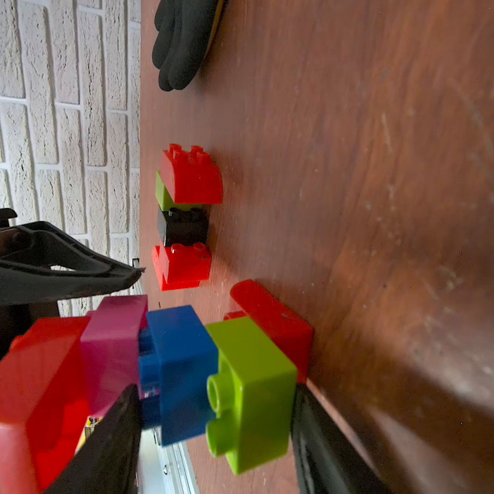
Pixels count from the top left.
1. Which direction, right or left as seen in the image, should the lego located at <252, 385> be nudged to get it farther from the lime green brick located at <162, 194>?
right
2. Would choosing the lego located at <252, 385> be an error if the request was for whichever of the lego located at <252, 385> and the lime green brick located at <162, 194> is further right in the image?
no
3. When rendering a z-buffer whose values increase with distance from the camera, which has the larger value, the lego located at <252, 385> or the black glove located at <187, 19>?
the black glove
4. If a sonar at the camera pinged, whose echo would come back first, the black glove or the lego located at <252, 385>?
the lego
